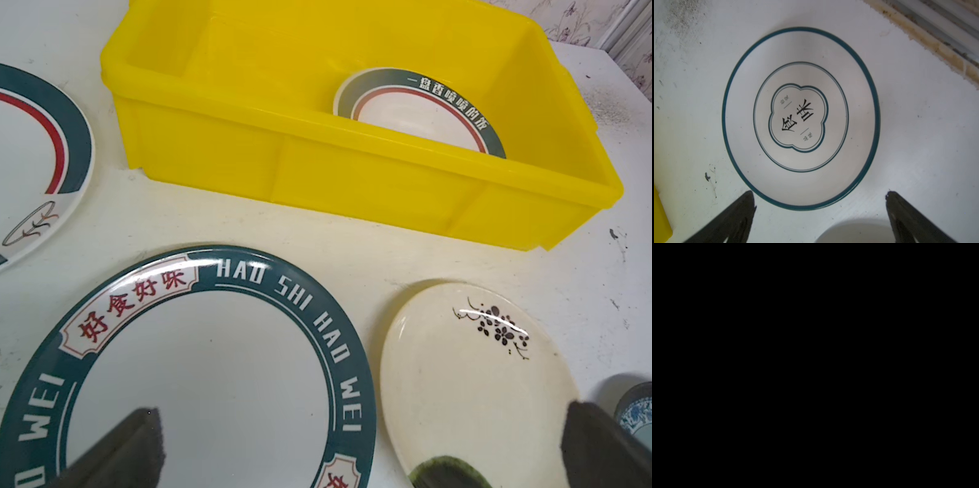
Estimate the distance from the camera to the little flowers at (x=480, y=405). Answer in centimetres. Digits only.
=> 28.7
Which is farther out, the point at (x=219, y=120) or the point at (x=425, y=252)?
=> point at (x=425, y=252)
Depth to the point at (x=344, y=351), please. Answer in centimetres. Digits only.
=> 27.1
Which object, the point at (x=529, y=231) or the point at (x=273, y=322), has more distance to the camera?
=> point at (x=529, y=231)
